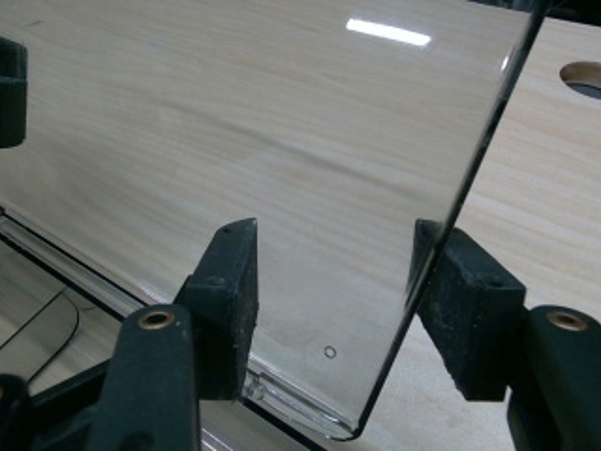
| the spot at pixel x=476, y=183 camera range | 22.1 centimetres |
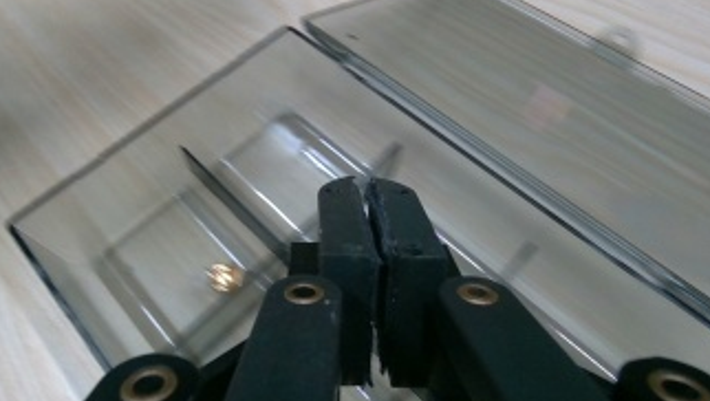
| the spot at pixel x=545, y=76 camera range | 23.3 centimetres |
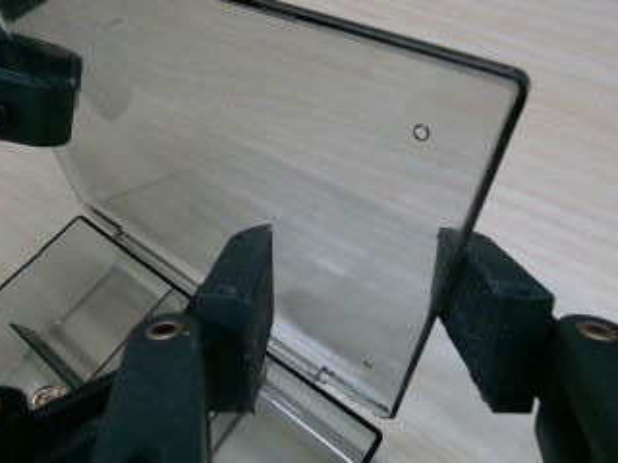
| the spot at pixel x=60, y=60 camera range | 14.8 centimetres |
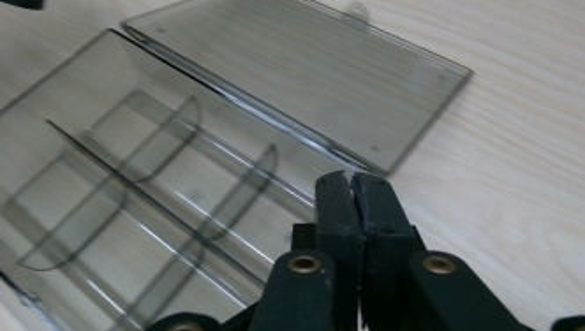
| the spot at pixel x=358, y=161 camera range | 17.1 centimetres |
